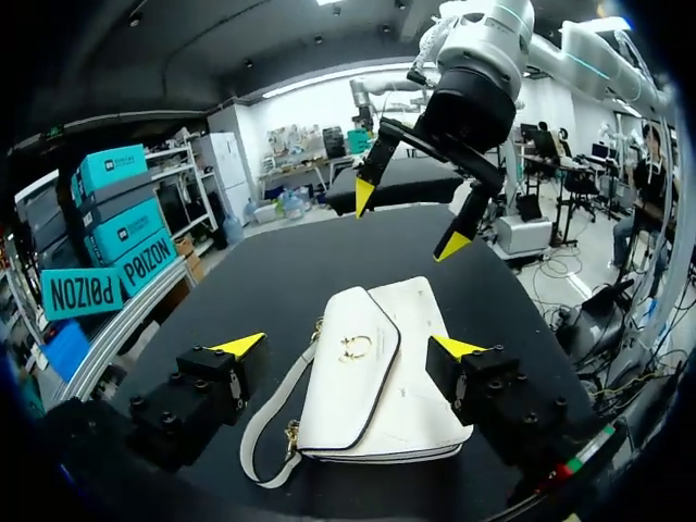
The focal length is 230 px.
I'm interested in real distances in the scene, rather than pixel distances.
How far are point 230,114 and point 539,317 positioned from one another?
5.435 metres

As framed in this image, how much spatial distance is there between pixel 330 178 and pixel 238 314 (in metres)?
4.487

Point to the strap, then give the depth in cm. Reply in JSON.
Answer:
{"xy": [262, 418], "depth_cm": 19.3}

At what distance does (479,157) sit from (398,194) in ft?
3.002

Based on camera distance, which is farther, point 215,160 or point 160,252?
point 215,160

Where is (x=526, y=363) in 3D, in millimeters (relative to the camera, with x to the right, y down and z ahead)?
(199, 117, 178)

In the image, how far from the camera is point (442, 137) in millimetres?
177

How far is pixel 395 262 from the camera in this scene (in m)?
0.428

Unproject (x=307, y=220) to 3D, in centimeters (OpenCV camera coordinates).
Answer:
(-64.3, -61.7, 359.1)

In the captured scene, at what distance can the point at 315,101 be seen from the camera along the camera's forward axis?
4.145 metres

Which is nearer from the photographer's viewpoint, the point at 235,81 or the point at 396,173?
the point at 396,173

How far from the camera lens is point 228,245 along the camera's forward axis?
3.366 meters

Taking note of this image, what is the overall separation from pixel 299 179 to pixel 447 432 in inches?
193.52

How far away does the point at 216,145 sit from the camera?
3.246 metres

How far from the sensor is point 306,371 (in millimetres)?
248

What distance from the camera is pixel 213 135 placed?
3.141 m

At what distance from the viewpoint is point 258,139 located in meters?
4.455

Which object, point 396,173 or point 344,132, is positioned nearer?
point 396,173
